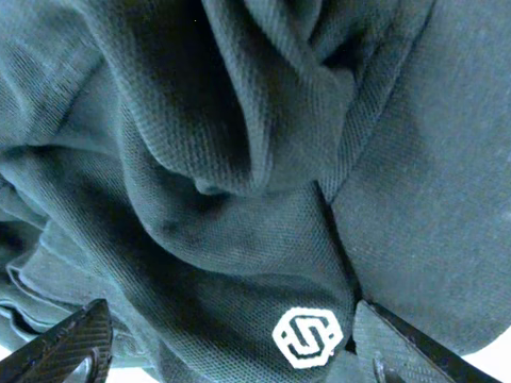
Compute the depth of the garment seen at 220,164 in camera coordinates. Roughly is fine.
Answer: ~3 in
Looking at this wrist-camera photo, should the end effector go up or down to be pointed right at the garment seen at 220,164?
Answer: up
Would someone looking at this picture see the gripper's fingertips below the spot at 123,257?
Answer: yes
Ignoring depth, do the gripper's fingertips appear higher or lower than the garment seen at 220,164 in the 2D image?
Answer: lower
